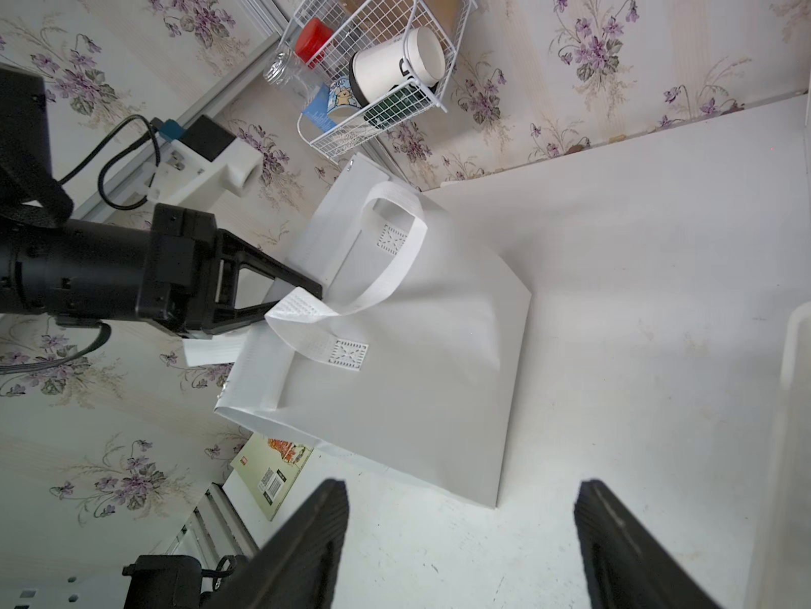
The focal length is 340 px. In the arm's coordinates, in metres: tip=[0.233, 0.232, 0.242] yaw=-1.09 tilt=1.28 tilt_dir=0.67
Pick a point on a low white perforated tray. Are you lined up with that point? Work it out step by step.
Low white perforated tray: at (808, 369)
Spot straight below the gripper: (642, 592)
Error right in the picture ≈ 0.152 m
Error up in the picture ≈ 0.105 m
Picture right, in the arm's axes = (cos(yaw), sin(yaw)) = (cos(-1.09), sin(-1.09)) = (0.462, -0.887)
Picture up, in the arm's axes = (-sin(yaw), cos(yaw)) = (0.887, 0.462)
Move = error right × picture right + error up × picture up = 0.152 × (0.462, -0.887) + 0.105 × (0.887, 0.462) = (0.163, -0.086) m
New position = tip + move = (0.233, 0.232) + (0.163, -0.086) = (0.396, 0.146) m
Distance to move = √(0.163² + (-0.086)²) = 0.184 m
Lined up (within 0.02 m)? 0.184 ≥ 0.02, so no
